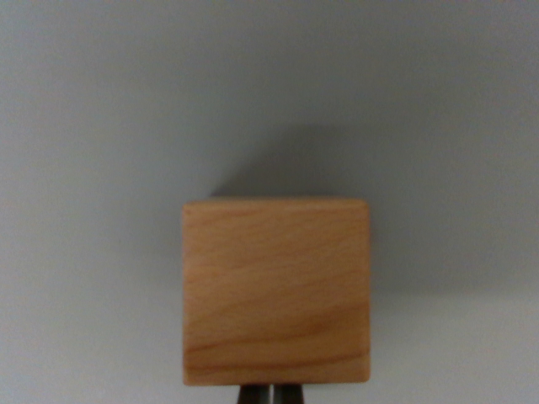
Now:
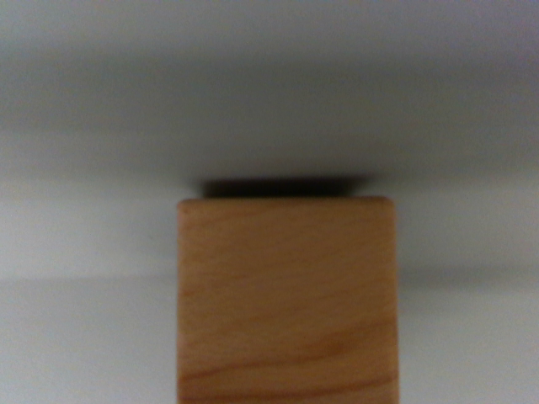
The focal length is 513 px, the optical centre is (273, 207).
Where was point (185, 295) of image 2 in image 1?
moved
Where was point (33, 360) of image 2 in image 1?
[22, 48]
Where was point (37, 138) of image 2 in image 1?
out of view
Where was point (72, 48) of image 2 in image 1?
out of view
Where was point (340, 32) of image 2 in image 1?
out of view
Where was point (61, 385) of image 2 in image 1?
[50, 73]
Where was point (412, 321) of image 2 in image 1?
[402, 12]
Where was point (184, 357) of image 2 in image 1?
moved
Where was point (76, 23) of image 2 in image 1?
out of view
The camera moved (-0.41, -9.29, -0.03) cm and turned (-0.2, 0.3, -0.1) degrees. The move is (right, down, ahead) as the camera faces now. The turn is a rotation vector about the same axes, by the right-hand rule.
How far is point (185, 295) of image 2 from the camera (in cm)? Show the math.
Match in image 1: it moved, so can't triangulate
Depth ≈ 11.7 cm
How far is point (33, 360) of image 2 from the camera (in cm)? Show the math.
Match in image 1: (22, 48)
Lens distortion: small
With the camera's turn undone = (22, 48) rotated by (0.2, -0.3, 0.1) degrees = (19, 45)
Shift in y = 45 - 360 = -315 px
Pixels from centre = 45 - 207 = -162 px
Depth = (focal length × move down - pixels from centre × move ahead) / shift = (513 × (-9.29) - (-162) × (-0.03)) / (-315) = (-4765.77 - 4.86) / (-315) = -4770.63 / (-315) = 15.1 cm
